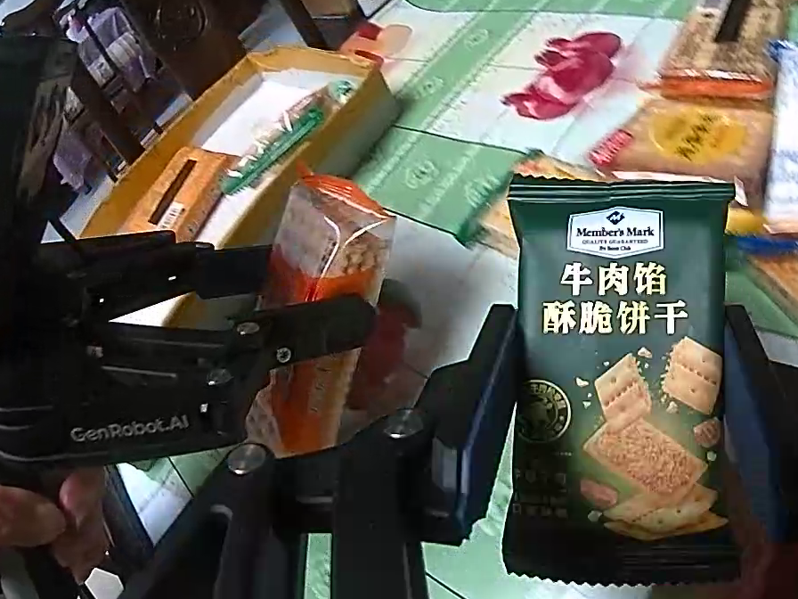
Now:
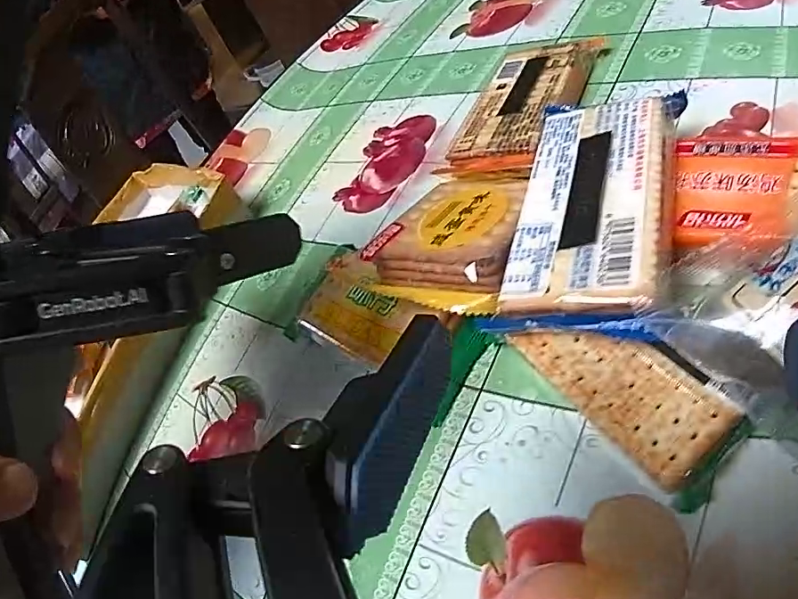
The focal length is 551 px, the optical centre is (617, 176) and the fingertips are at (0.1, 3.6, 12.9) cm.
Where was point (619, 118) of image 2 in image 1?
out of view
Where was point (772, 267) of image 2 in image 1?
out of view
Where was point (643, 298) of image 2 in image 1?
out of view
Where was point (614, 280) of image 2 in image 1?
out of view
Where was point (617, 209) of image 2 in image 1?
out of view
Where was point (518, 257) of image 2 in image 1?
[783, 178]
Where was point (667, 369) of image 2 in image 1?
out of view
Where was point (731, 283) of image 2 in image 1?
out of view
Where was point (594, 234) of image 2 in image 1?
out of view
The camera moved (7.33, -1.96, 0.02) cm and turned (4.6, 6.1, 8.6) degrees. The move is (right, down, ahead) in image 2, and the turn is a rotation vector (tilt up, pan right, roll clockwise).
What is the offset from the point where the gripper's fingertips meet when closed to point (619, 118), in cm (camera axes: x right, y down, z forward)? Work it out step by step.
Match in image 1: out of view, so can't triangulate
Depth ≈ 23.1 cm
Right of the camera = (x - centre x) · depth / focal length = (619 - 617) · 23.1 / 551 = 0.1 cm
Down from the camera = (y - centre y) · depth / focal length = (118 - 176) · 23.1 / 551 = -2.4 cm
Offset = (right, down, depth) - fingertips = (0.1, -2.4, 23.1) - (0.1, 3.6, 12.9) = (0.0, -6.0, 10.2) cm
Would closing now pinch that exact spot? no
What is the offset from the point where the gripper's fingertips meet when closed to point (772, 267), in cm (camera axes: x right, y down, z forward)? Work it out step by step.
Match in image 1: out of view, so can't triangulate
Depth ≈ 15.0 cm
Right of the camera ≈ 4.4 cm
Down from the camera ≈ 2.6 cm
Offset = (right, down, depth) - fingertips = (4.4, 2.6, 15.0) - (0.1, 3.6, 12.9) = (4.3, -1.0, 2.1) cm
Would closing now pinch that exact spot? no
